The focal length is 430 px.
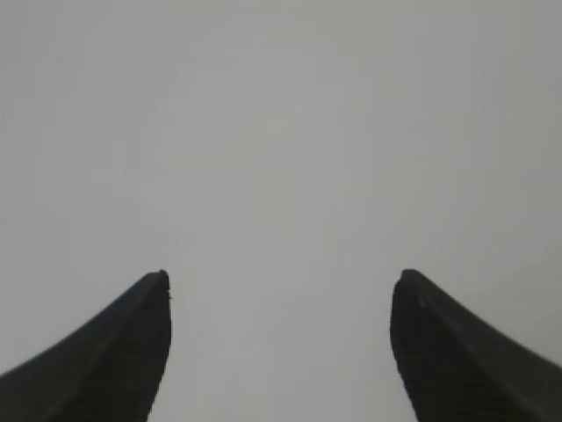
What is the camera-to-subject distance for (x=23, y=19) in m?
0.541

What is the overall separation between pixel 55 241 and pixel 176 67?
283mm

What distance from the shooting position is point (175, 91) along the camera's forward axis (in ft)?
1.808

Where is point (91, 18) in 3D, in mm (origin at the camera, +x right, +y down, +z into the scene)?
(-237, -220, 539)

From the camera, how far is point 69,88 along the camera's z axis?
0.555m

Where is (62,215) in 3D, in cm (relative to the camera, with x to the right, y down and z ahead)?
(-29.3, 2.8, 57.8)

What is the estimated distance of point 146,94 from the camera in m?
0.552

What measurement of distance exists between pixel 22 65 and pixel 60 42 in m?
0.058

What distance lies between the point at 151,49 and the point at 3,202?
285 mm

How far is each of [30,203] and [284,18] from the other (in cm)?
40.9

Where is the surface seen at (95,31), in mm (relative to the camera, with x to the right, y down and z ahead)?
(-234, -204, 542)

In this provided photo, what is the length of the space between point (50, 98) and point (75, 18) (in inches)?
4.13

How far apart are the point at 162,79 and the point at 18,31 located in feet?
0.616

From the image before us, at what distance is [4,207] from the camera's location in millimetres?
579

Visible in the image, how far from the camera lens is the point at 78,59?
0.549 m

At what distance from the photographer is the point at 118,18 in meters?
0.538

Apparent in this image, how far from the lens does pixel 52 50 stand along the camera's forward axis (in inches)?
21.54

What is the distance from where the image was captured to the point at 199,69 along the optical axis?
1.792 ft
